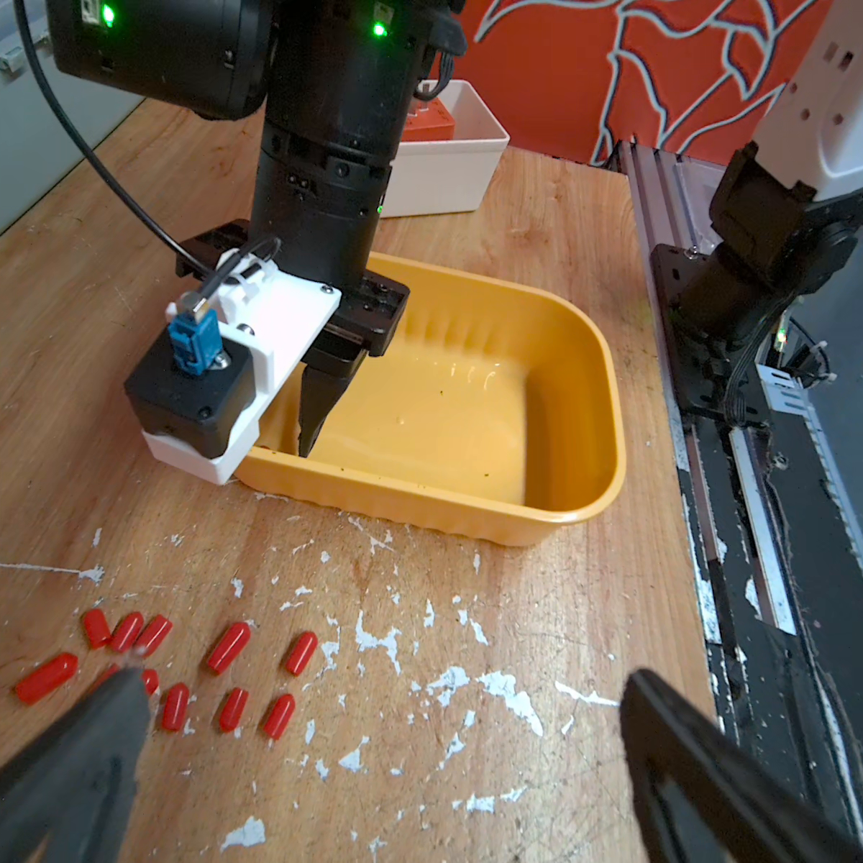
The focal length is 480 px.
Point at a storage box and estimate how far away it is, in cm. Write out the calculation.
Position in the image: (443, 172)
Edges: (422, 213), (476, 92)
Size in the image = √((476 - 422)² + (213 - 92)²) = 133 px
Real size ≈ 13.1 cm
Depth = focal length · real size / size in the image = 480 · 13.1 / 133 = 47.3 cm
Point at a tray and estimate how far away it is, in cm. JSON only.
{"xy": [472, 436], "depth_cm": 33.9}
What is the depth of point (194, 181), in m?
0.462
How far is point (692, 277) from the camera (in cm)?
47.1
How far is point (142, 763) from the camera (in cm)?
21.9
